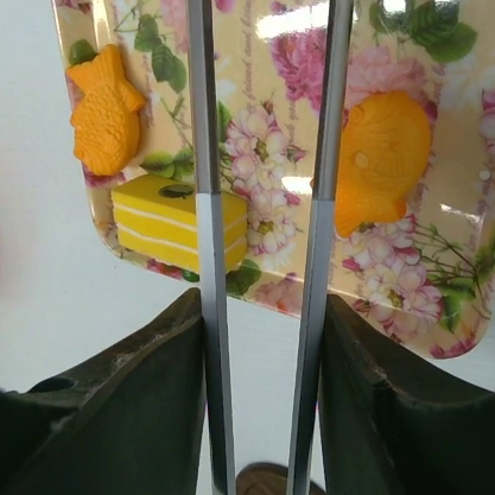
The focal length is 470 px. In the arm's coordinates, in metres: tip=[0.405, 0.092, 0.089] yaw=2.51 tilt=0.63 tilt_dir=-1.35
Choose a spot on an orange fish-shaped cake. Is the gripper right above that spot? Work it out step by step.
Orange fish-shaped cake: pixel (381, 160)
Spot straight below the gripper: (334, 227)
Offset right in the image ~ 0.019 m
Offset up in the image ~ 0.035 m
Image right, in the arm's axes = (cos(yaw), sin(yaw)) = (cos(2.51), sin(2.51)) = (-0.807, 0.590)
Image up, in the arm's axes = (-sin(yaw), cos(yaw)) = (-0.590, -0.807)
Move = offset right * image right + offset up * image up = 0.019 * (-0.807, 0.590) + 0.035 * (-0.590, -0.807) = (-0.036, -0.017) m
Goal = tip + move = (0.405, 0.092) + (-0.036, -0.017) = (0.369, 0.075) m
Length of the move = sqrt((-0.036)**2 + (-0.017)**2) = 0.040 m
Lined up (within 0.02 m)? 0.040 >= 0.02, so no
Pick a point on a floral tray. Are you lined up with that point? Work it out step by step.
Floral tray: pixel (417, 303)
Spot straight below the gripper: (334, 227)
Offset right in the image ~ 0.036 m
Offset up in the image ~ -0.033 m
Image right, in the arm's axes = (cos(yaw), sin(yaw)) = (cos(2.51), sin(2.51)) = (-0.807, 0.590)
Image up, in the arm's axes = (-sin(yaw), cos(yaw)) = (-0.590, -0.807)
Move = offset right * image right + offset up * image up = 0.036 * (-0.807, 0.590) + (-0.033) * (-0.590, -0.807) = (-0.010, 0.048) m
Goal = tip + move = (0.405, 0.092) + (-0.010, 0.048) = (0.395, 0.140) m
Length of the move = sqrt((-0.010)**2 + 0.048**2) = 0.049 m
Lined up (within 0.02 m)? 0.049 >= 0.02, so no
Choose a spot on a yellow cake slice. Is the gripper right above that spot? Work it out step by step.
Yellow cake slice: pixel (162, 222)
Spot straight below the gripper: (334, 227)
Offset right in the image ~ -0.080 m
Offset up in the image ~ -0.009 m
Image right, in the arm's axes = (cos(yaw), sin(yaw)) = (cos(2.51), sin(2.51)) = (-0.807, 0.590)
Image up, in the arm's axes = (-sin(yaw), cos(yaw)) = (-0.590, -0.807)
Move = offset right * image right + offset up * image up = -0.080 * (-0.807, 0.590) + (-0.009) * (-0.590, -0.807) = (0.070, -0.040) m
Goal = tip + move = (0.405, 0.092) + (0.070, -0.040) = (0.475, 0.052) m
Length of the move = sqrt(0.070**2 + (-0.040)**2) = 0.081 m
Lined up (within 0.02 m)? 0.081 >= 0.02, so no
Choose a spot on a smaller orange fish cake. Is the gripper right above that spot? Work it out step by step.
Smaller orange fish cake: pixel (106, 107)
Spot straight below the gripper: (334, 227)
Offset right in the image ~ -0.118 m
Offset up in the image ~ 0.039 m
Image right, in the arm's axes = (cos(yaw), sin(yaw)) = (cos(2.51), sin(2.51)) = (-0.807, 0.590)
Image up, in the arm's axes = (-sin(yaw), cos(yaw)) = (-0.590, -0.807)
Move = offset right * image right + offset up * image up = -0.118 * (-0.807, 0.590) + 0.039 * (-0.590, -0.807) = (0.072, -0.101) m
Goal = tip + move = (0.405, 0.092) + (0.072, -0.101) = (0.477, -0.009) m
Length of the move = sqrt(0.072**2 + (-0.101)**2) = 0.124 m
Lined up (within 0.02 m)? 0.124 >= 0.02, so no
